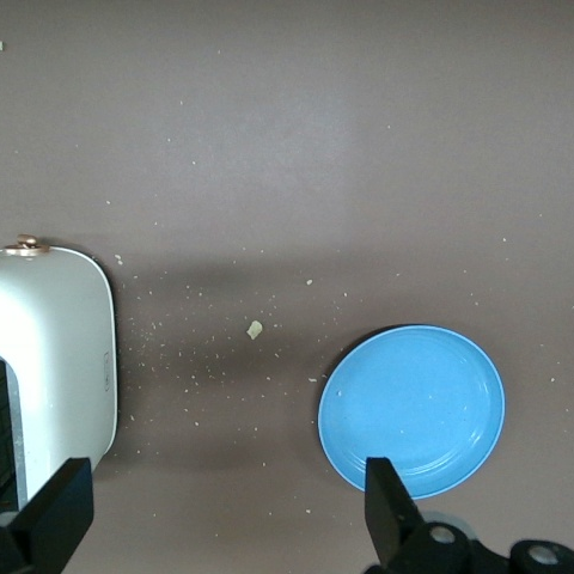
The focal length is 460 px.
- Horizontal and vertical move so the jaws point at the white toaster at [4, 336]? Answer in centimeters. No need to be exact. Tell me briefly.
- 16 cm left and 2 cm up to line up with the white toaster at [4, 336].
- What is the distance between the camera and the white toaster at [4, 336]? Answer in centimeters. No need to be exact. Tell me briefly.
- It's about 31 cm away.
